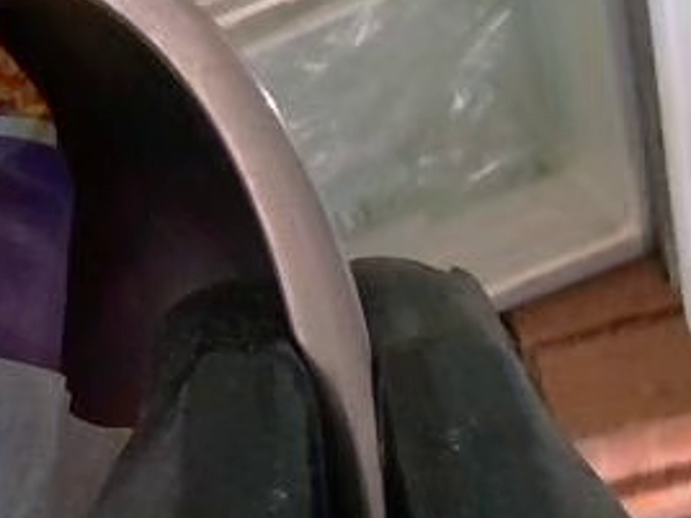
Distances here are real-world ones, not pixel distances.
The straight-line distance between pixel (11, 114) and pixel (29, 52) is one centimetre.
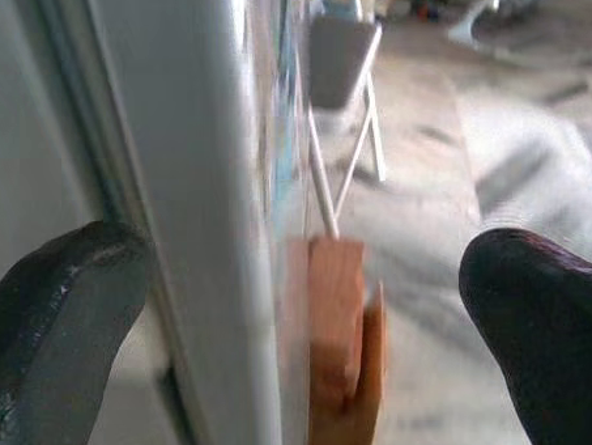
The straight-line distance between pixel (75, 350) and pixel (367, 443) is seventy-seven centimetres.
